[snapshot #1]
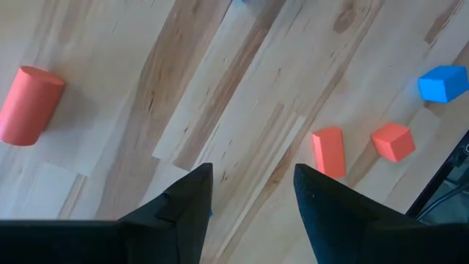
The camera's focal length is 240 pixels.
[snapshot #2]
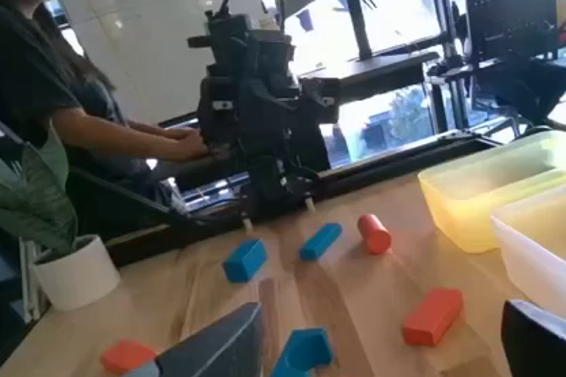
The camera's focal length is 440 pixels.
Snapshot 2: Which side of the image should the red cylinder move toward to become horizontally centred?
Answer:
left
